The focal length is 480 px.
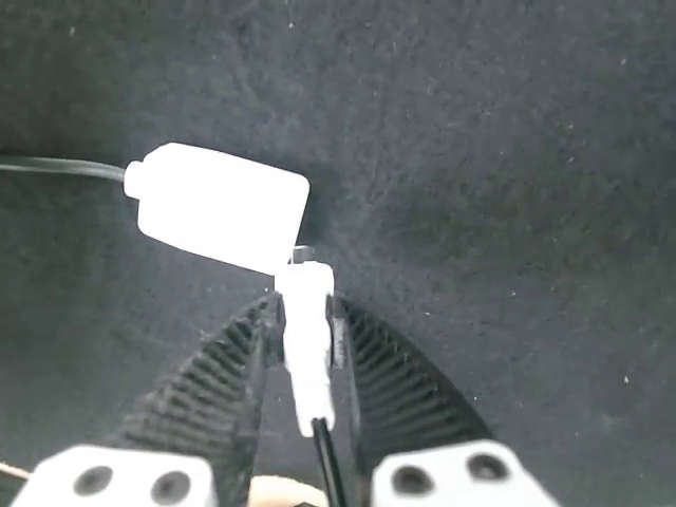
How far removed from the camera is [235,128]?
0.493 feet

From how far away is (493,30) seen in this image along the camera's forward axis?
0.446 ft

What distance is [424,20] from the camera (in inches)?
5.34

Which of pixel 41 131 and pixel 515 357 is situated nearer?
pixel 41 131

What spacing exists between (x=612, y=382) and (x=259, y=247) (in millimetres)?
145

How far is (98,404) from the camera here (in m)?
0.201

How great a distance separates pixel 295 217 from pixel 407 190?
0.129 ft

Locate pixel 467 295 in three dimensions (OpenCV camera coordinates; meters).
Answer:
(0.048, 0.017, 0.172)

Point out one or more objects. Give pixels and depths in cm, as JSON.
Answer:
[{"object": "white outlet socket", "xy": [220, 206], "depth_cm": 14.1}, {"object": "white two-prong plug", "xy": [304, 342], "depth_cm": 12.1}, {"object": "black table", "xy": [507, 158], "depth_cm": 15.1}]

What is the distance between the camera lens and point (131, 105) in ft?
0.487

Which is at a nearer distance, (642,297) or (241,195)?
(241,195)

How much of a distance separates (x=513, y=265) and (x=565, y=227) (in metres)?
0.021

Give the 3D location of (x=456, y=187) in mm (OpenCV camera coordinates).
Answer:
(40, -19, 155)

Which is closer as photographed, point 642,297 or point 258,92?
point 258,92

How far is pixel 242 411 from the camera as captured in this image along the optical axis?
90 millimetres

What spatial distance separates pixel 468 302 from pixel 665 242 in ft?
0.220

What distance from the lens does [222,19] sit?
13.7 cm

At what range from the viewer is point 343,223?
0.532 feet
